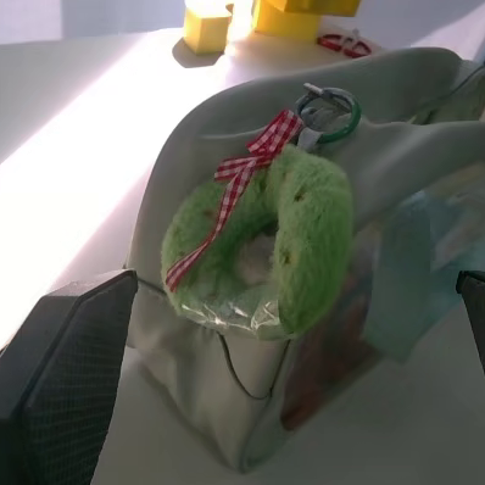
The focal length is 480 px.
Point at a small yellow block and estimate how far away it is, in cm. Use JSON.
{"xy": [207, 12], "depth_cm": 61.2}
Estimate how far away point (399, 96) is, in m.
0.226
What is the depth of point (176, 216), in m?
0.162
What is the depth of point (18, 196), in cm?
34.9
